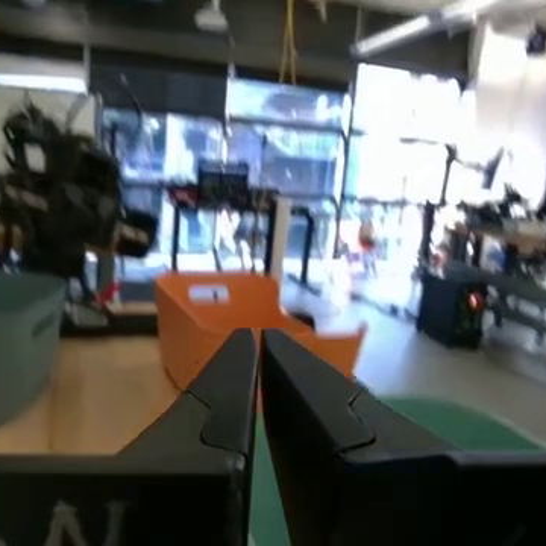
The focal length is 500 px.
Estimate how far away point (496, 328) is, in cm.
377.3
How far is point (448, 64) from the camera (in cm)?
491.3
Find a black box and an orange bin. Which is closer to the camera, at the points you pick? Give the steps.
Black box: at (454, 296), depth: about 365.5 cm
Orange bin: at (211, 304), depth: about 71.5 cm
Comparison: 71.5 < 365.5
Answer: orange bin
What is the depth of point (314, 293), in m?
4.97
